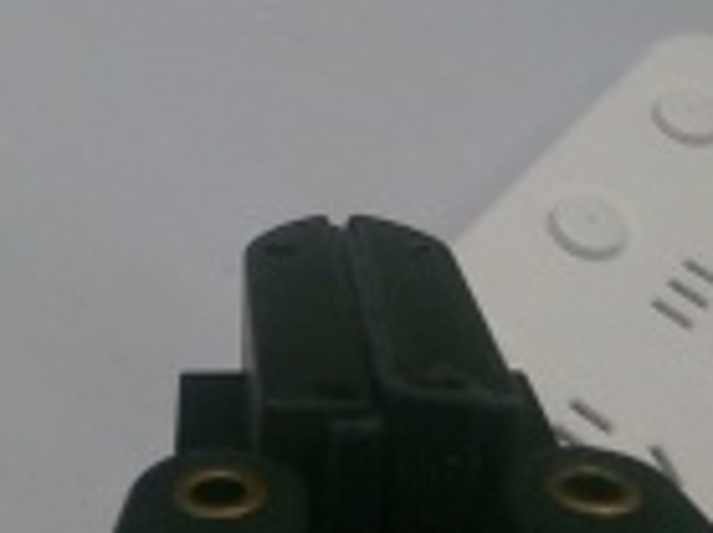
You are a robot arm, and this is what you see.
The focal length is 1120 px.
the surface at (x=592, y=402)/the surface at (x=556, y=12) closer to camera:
the surface at (x=592, y=402)
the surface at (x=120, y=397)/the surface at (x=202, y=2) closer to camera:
the surface at (x=120, y=397)
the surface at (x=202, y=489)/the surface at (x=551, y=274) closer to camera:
the surface at (x=202, y=489)
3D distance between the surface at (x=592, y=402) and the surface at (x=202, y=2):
15.5 centimetres
